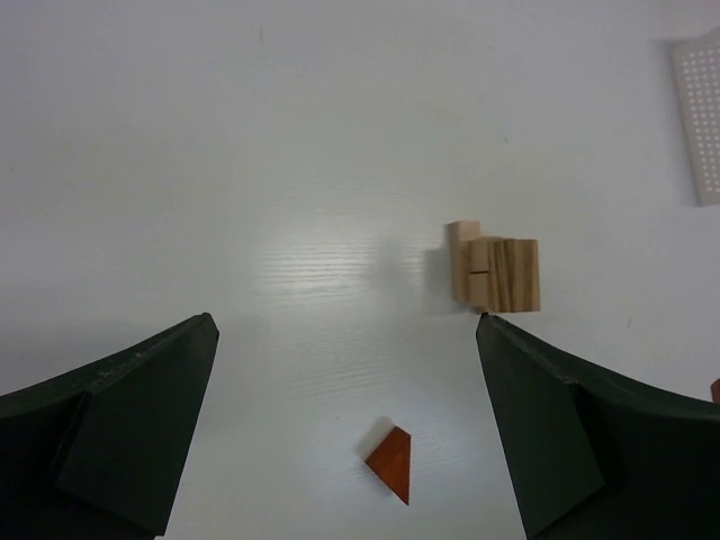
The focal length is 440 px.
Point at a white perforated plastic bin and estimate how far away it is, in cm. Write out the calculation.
Position in the image: (695, 59)
Edge pixels: (696, 39), (696, 181)
Apparent size = 181 - 39 = 142 px
True size ~ 16.5 cm
Depth = focal length * true size / apparent size = 440 * 16.5 / 142 = 51.1 cm
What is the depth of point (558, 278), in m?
0.461
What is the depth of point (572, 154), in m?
0.474
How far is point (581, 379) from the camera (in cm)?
8.7
